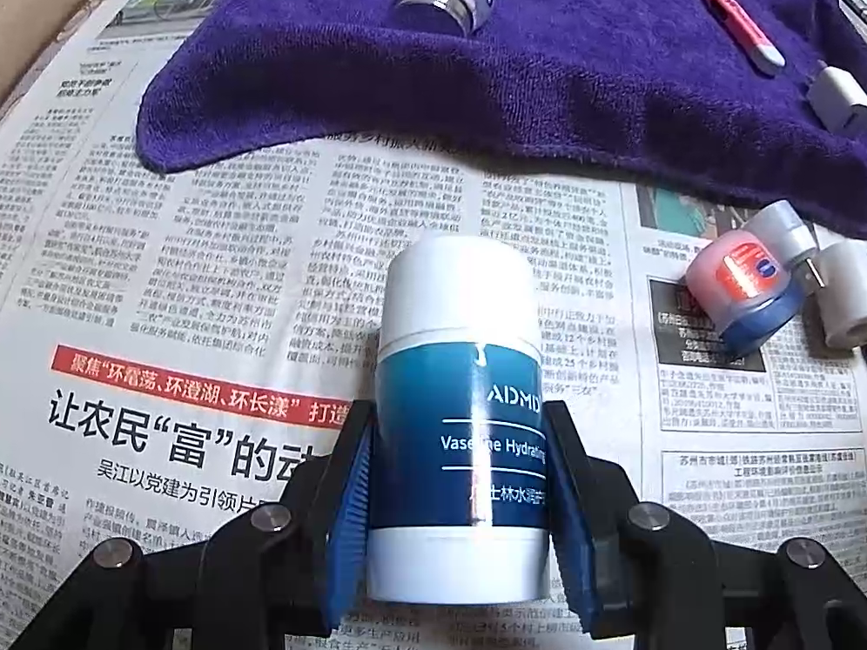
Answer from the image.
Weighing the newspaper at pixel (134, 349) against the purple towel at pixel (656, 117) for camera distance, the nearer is the newspaper.
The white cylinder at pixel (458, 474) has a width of 3.0 cm.
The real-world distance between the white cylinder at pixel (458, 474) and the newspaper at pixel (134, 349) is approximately 10.2 cm.
